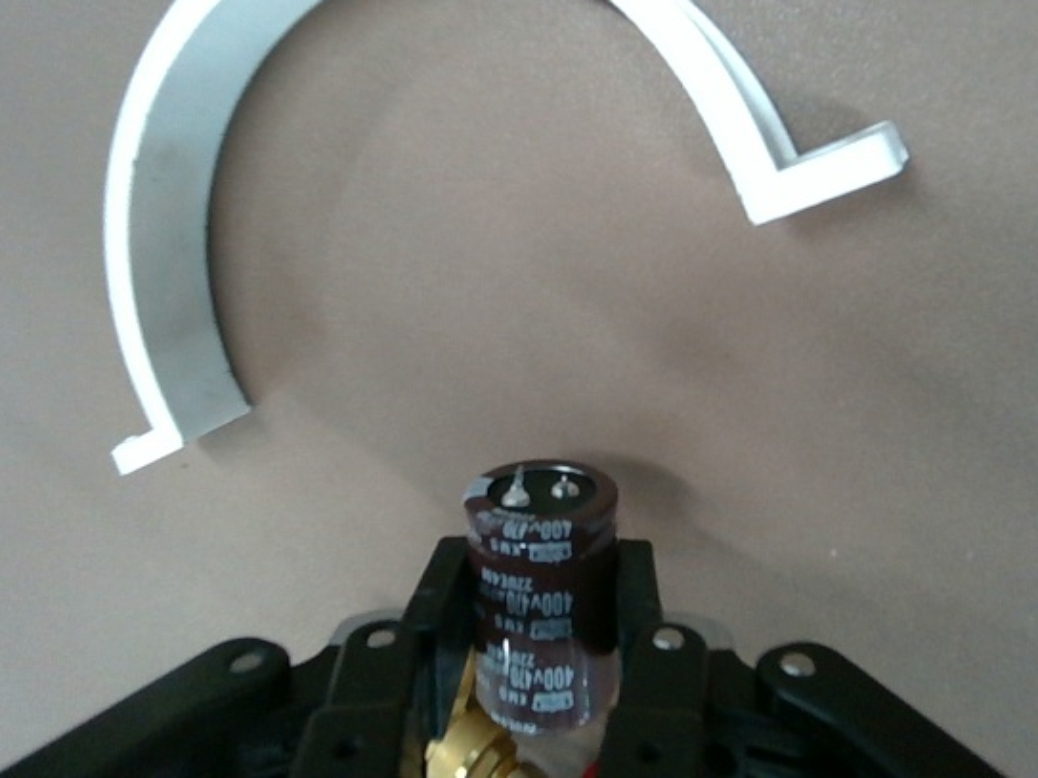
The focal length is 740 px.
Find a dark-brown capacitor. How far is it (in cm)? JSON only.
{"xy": [540, 587], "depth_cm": 13.9}
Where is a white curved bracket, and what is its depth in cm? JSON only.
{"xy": [171, 241], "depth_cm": 18.4}
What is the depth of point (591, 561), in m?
0.14
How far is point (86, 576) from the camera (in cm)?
24.5
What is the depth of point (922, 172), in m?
0.14
